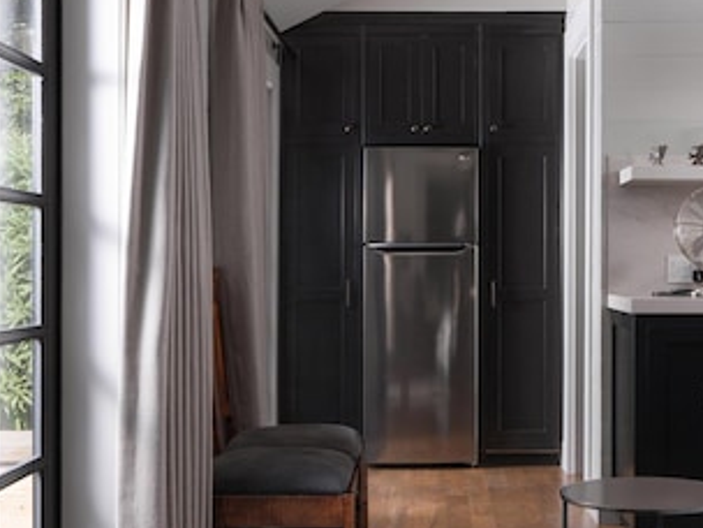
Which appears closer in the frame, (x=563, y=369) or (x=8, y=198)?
(x=8, y=198)

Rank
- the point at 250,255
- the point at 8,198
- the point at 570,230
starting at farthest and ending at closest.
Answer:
the point at 570,230 → the point at 250,255 → the point at 8,198

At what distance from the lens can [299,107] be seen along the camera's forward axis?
611 cm

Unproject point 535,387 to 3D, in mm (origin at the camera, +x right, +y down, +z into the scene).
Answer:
(993, 668, 6035)

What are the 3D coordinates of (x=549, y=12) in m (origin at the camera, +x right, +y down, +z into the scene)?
(1.07, -1.35, 6.04)

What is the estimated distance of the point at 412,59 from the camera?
6089 millimetres

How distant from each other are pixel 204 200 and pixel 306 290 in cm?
278

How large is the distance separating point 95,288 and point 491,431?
3.40m

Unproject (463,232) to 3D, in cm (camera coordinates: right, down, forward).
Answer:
(60, -17, 598)

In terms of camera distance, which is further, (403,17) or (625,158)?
(403,17)

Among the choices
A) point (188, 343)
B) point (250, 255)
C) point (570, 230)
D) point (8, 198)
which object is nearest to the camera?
point (8, 198)

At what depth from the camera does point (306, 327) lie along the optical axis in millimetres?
6128

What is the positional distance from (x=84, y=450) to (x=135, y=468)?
205 millimetres

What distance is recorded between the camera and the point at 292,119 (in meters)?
6.11

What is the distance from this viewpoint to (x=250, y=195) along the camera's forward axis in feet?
14.6

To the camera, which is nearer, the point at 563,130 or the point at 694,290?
the point at 694,290

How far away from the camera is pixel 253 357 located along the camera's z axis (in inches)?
169

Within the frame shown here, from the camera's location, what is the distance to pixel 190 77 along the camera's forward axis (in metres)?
3.22

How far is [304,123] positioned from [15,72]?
132 inches

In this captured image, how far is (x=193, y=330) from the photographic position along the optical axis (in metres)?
3.25

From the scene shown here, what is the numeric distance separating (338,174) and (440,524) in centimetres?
217

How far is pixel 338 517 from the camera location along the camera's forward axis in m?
3.21

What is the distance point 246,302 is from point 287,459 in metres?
1.09
